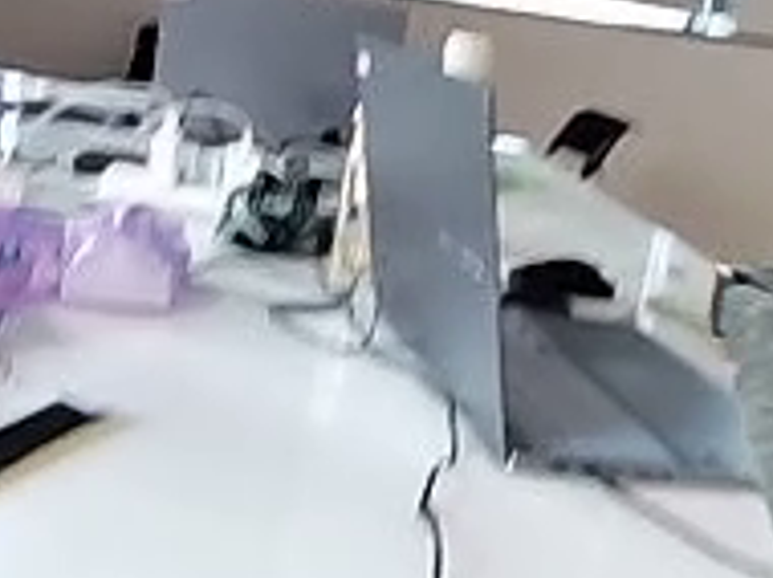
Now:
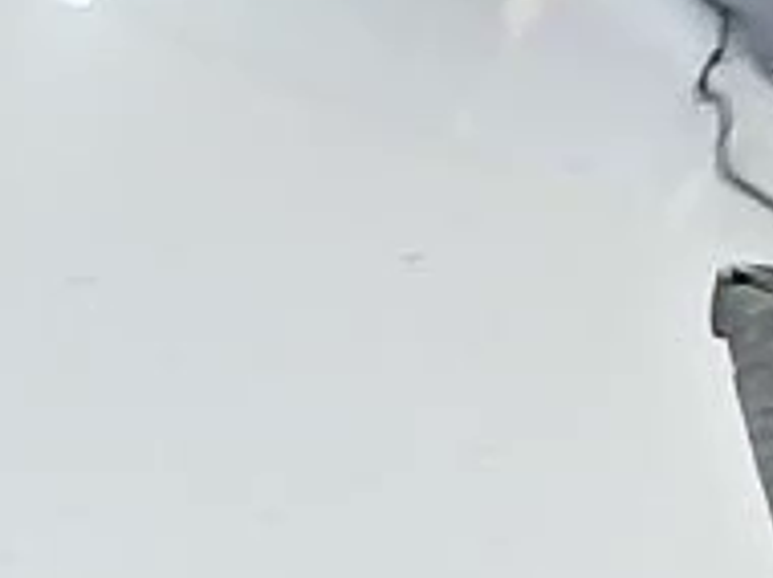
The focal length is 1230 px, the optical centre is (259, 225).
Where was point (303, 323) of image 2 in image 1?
out of view
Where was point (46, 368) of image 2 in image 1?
out of view
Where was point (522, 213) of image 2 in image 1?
out of view
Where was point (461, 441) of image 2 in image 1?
out of view
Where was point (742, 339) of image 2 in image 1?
on the gripper
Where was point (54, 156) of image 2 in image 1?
out of view
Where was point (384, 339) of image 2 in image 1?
out of view
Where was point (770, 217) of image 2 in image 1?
out of view
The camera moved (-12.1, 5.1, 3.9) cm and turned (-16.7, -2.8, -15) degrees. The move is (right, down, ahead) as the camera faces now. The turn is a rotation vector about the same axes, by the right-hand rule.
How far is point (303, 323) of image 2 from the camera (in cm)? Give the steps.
Match in image 1: out of view, so can't triangulate
Depth by eye ≈ 33.3 cm
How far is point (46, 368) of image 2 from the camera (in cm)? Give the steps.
Match in image 1: out of view, so can't triangulate
Depth by eye ≈ 28.1 cm
